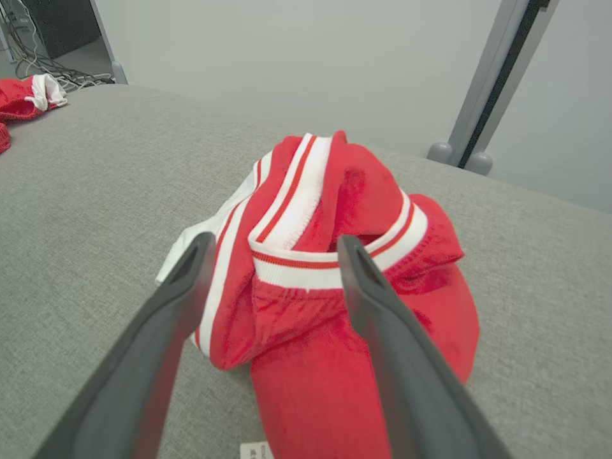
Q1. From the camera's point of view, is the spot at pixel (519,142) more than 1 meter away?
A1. nope

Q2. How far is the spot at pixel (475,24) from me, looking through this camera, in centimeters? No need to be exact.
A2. approximately 47 centimeters

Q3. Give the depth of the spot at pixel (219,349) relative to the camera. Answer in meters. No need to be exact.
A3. approximately 0.14 meters

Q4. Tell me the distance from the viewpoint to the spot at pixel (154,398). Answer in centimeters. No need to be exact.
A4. approximately 6 centimeters

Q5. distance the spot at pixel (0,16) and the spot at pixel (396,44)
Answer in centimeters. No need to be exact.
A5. approximately 217 centimeters

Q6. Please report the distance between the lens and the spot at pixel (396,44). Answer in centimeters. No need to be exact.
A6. approximately 53 centimeters

